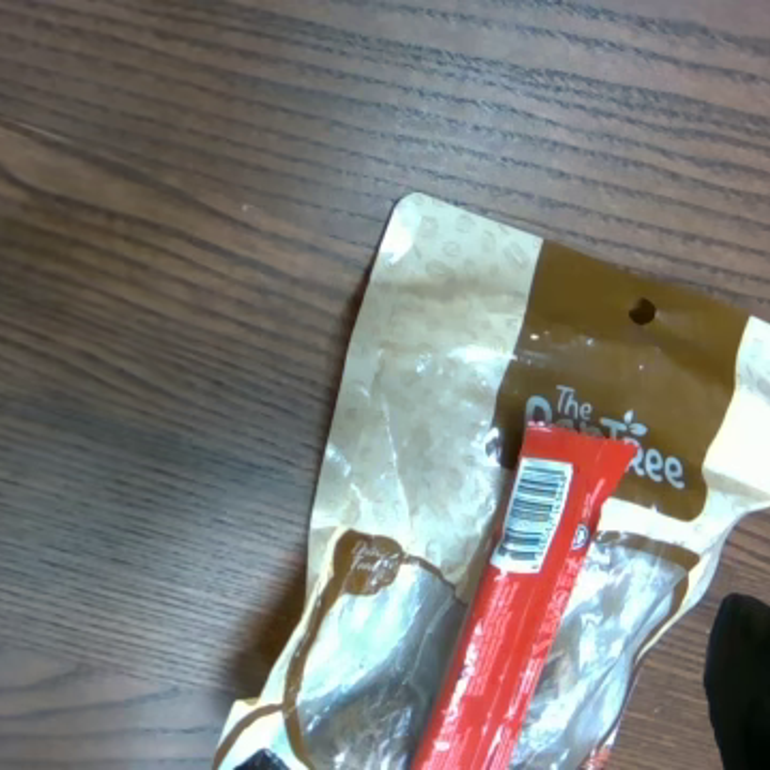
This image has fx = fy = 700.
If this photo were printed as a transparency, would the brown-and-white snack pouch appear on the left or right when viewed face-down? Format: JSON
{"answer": "left"}
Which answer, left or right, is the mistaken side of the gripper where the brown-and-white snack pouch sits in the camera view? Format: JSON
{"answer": "left"}
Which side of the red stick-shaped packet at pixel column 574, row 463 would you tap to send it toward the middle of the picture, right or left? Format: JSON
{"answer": "right"}
